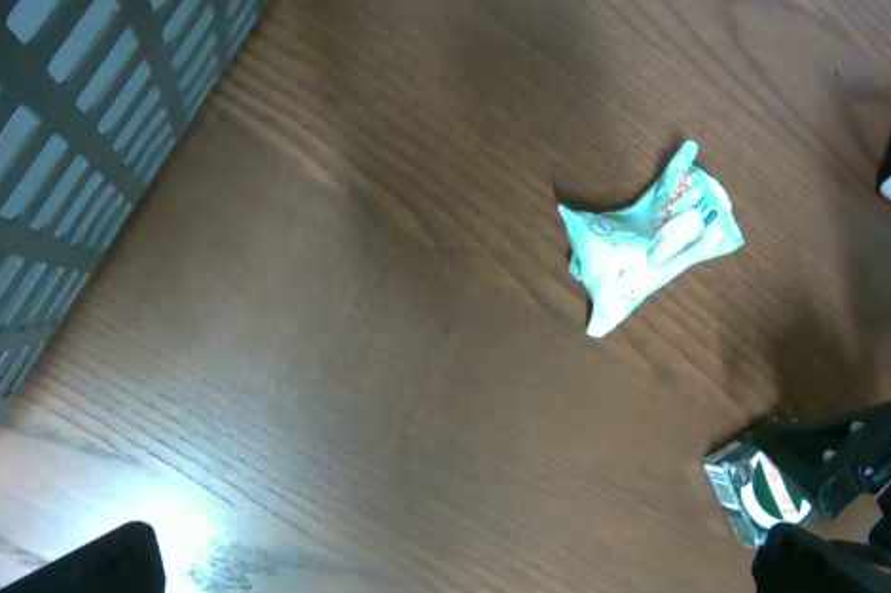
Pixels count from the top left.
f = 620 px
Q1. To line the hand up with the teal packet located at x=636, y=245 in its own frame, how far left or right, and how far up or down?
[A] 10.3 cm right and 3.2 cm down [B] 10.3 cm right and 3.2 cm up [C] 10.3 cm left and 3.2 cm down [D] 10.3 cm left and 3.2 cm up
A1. [A]

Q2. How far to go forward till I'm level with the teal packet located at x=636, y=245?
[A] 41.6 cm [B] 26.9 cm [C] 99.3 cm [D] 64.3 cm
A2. [B]

